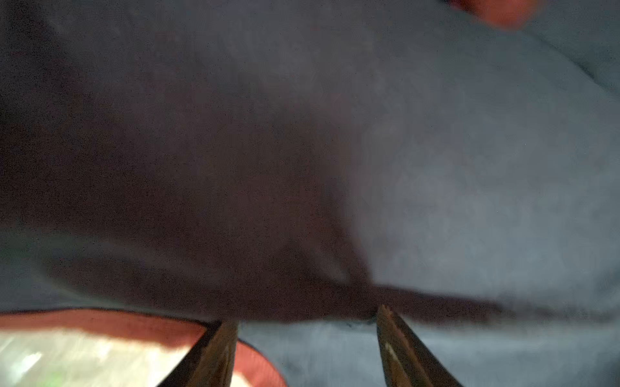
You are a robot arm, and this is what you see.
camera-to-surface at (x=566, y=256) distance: 12.6 cm
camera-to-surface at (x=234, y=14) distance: 6.9 cm
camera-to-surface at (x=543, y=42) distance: 8.8 cm
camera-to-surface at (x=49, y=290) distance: 8.3 cm
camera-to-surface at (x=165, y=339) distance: 9.8 cm
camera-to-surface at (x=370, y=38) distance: 7.8 cm
